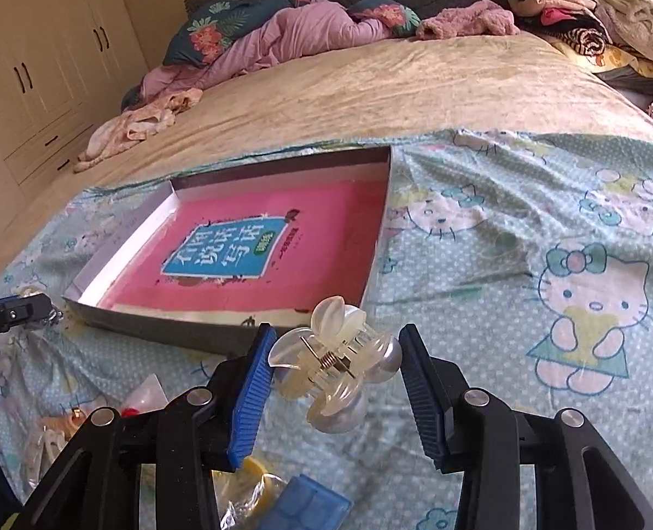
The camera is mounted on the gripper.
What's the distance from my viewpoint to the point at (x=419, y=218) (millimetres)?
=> 278 mm
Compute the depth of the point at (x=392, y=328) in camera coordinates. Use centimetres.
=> 20.6 cm
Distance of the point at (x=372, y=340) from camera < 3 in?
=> no
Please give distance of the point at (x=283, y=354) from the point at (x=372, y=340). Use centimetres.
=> 2.9 cm
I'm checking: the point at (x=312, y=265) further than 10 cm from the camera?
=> yes
